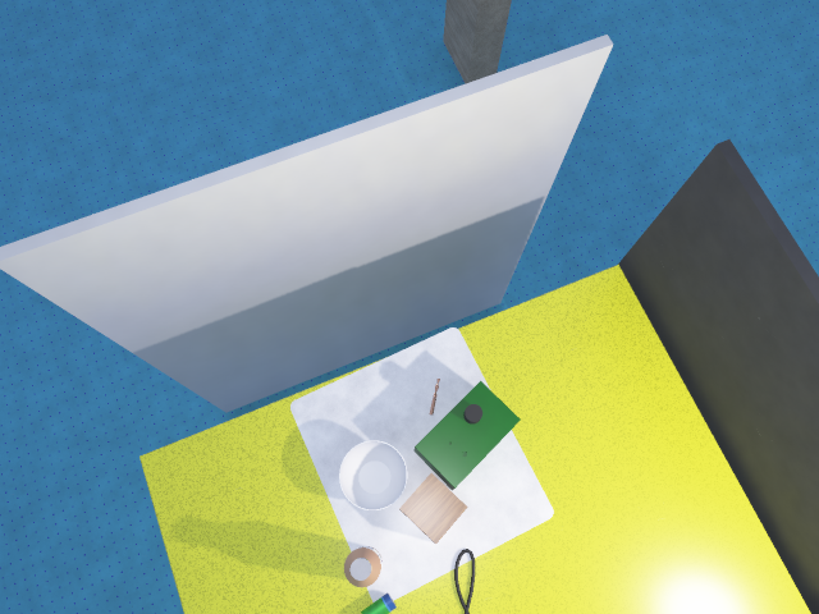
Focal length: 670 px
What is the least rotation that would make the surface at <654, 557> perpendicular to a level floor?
90 deg
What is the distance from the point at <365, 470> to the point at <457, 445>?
16.7 cm
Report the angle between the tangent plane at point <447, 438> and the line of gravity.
89 deg
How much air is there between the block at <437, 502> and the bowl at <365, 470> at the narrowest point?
1.1 cm
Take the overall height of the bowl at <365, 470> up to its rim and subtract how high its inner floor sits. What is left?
5.3 cm
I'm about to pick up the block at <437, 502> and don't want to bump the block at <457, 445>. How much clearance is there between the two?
0.7 cm
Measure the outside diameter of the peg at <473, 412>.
2.8 cm
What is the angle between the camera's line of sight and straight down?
18 deg
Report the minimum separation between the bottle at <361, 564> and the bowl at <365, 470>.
5.4 cm
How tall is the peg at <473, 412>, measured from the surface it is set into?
2.6 cm
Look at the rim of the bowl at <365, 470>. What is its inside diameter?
10.6 cm
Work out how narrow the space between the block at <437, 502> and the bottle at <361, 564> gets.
7.1 cm
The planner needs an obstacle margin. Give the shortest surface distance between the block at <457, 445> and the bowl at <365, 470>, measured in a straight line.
2.4 cm
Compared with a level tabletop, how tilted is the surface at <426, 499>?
0 deg
